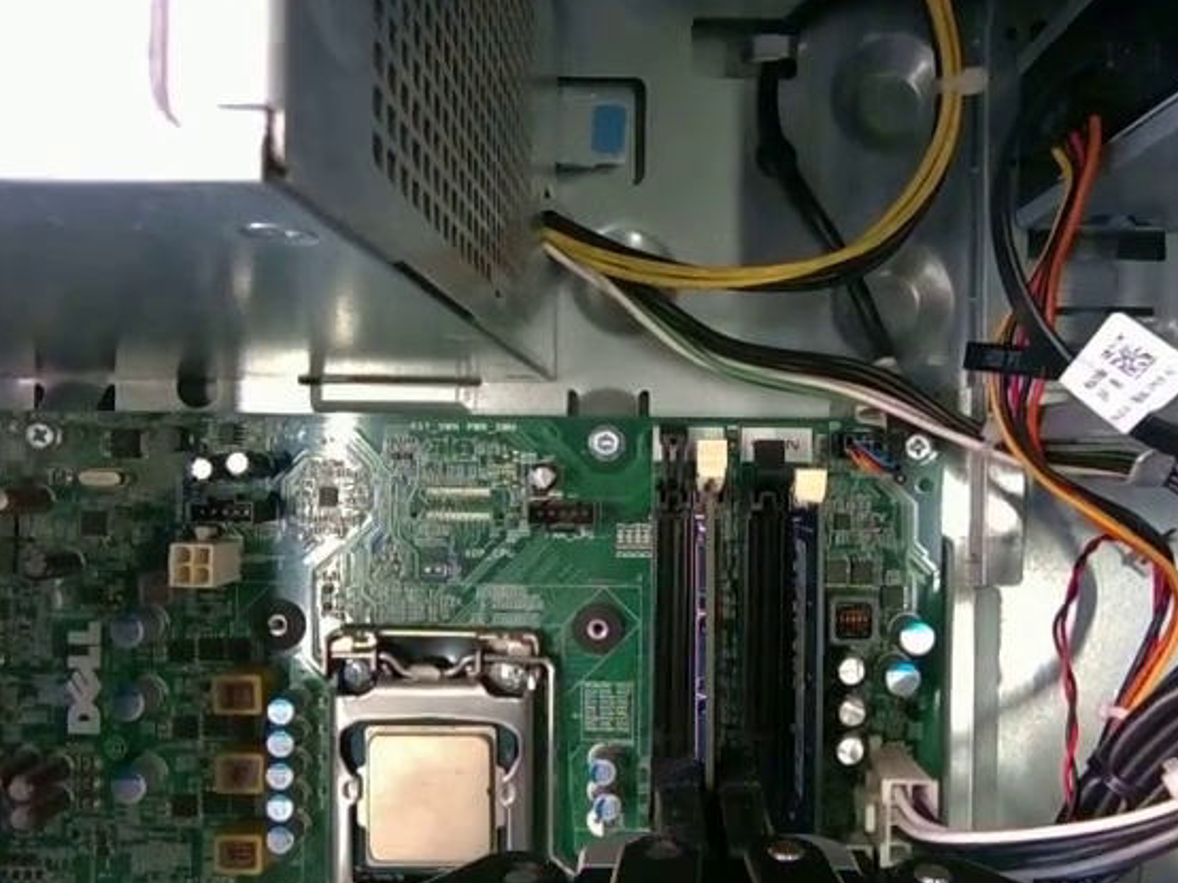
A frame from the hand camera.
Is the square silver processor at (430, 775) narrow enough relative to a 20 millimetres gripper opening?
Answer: no
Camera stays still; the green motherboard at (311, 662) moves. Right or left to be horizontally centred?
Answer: right
